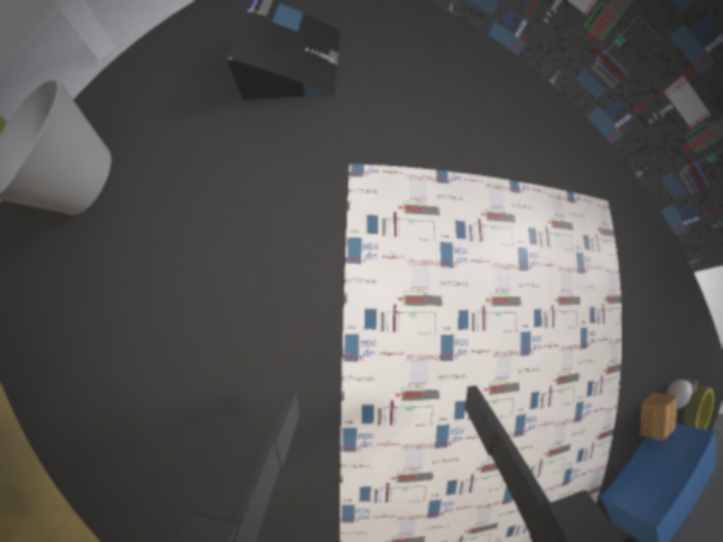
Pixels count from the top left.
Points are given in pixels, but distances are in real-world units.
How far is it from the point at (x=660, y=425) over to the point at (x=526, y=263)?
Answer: 19.3 centimetres.
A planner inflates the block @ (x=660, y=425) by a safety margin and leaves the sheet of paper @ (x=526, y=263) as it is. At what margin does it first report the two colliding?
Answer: 3.8 centimetres.
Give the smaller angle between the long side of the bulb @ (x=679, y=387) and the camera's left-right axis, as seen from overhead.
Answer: 2°.
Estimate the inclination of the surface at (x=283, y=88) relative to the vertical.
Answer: 0°.
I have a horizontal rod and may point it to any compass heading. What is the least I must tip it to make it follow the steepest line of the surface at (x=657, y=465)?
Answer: 90°.
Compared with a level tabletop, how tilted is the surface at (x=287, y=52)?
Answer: 33°.
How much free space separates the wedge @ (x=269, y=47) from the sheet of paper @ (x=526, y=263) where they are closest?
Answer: 5.8 centimetres.
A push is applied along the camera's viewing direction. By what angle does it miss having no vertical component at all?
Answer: 80°.
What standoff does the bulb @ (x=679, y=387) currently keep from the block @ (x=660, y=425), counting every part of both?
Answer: 1.8 centimetres.
